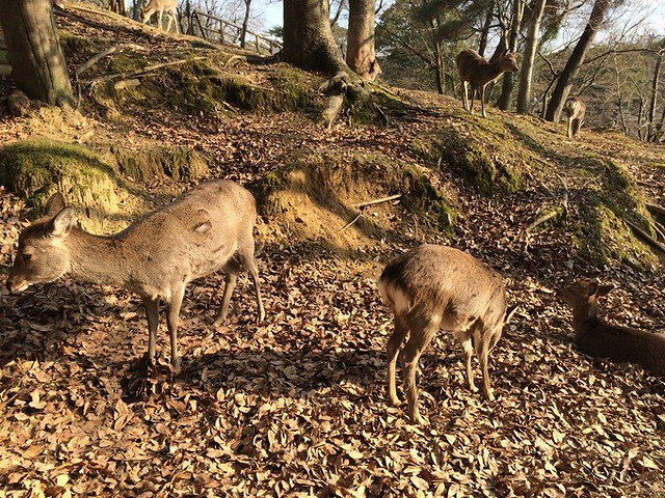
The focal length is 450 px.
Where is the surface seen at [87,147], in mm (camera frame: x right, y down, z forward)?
(-3864, -1600, 7062)

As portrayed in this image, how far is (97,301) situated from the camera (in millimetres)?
5652

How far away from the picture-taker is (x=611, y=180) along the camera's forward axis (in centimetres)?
1207

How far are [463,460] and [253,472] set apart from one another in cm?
211

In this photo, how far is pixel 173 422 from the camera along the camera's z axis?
4.34m

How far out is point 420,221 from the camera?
9.17 meters

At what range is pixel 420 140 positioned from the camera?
10422 mm

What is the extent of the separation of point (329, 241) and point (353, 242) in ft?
1.61

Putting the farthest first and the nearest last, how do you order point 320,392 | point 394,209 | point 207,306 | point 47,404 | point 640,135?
point 640,135
point 394,209
point 207,306
point 320,392
point 47,404

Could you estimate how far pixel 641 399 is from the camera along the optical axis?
601 centimetres

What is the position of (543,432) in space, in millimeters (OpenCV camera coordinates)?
(2425, 2103, 5129)

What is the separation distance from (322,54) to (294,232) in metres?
6.44

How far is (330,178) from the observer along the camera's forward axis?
28.5 feet

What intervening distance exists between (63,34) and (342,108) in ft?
21.2

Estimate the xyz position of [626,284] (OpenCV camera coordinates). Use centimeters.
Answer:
(592, 72, 902)

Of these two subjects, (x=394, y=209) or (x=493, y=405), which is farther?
(x=394, y=209)

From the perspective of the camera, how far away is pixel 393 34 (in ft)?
96.1

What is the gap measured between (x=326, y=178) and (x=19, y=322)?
5.44 metres

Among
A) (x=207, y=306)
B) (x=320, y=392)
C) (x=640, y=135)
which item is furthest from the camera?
(x=640, y=135)

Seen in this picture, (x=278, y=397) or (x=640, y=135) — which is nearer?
(x=278, y=397)

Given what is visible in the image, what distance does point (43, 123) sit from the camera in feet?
24.2

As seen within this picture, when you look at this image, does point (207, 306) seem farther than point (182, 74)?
No

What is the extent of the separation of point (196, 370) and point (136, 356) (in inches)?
27.4
